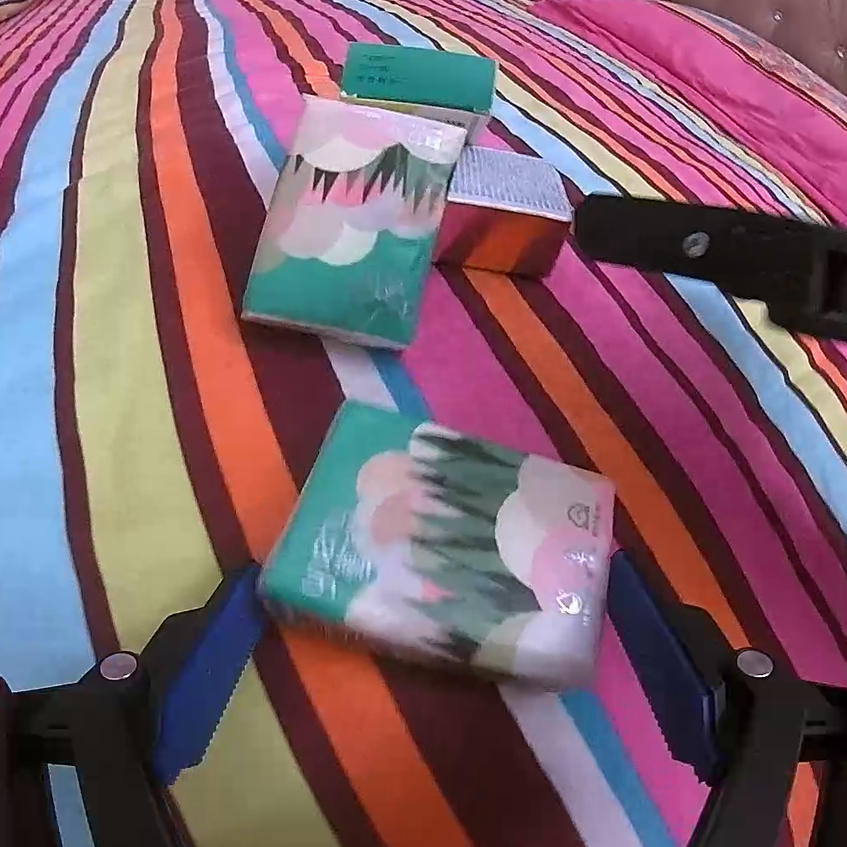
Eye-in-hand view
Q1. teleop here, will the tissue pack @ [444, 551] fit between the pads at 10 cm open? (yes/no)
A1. yes

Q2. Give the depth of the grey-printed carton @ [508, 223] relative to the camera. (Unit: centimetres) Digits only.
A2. 16.5

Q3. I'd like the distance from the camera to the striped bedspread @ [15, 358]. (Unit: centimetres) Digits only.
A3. 12.5

